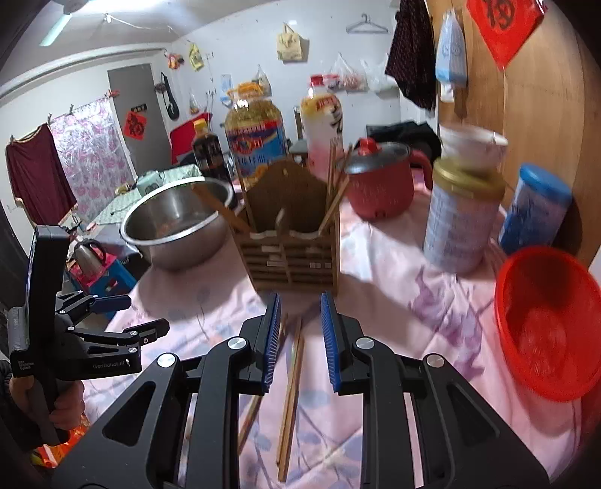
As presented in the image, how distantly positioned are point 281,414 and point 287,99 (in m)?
2.676

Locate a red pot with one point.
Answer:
(379, 180)

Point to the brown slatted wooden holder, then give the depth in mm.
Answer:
(293,245), 305 mm

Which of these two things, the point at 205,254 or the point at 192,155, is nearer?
the point at 205,254

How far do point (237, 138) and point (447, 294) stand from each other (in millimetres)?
602

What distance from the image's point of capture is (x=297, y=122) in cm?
236.3

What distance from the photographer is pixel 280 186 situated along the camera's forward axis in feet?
1.047

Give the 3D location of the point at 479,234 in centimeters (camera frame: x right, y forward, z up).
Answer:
(27.7, 28.1, 1.1)

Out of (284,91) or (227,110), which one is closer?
(284,91)

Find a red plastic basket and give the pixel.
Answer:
(544,331)

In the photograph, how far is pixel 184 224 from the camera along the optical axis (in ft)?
1.844

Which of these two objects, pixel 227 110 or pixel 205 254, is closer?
pixel 205 254

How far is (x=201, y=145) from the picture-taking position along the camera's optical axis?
0.511m

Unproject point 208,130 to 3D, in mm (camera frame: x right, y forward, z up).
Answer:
(-240, 520, 287)

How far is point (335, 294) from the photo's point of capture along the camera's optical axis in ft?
1.143

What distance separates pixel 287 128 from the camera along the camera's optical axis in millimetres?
2441

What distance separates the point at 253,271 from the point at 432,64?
1269mm

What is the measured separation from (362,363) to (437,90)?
131.8 cm

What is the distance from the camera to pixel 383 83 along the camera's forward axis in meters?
1.813

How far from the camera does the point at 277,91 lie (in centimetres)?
217.0
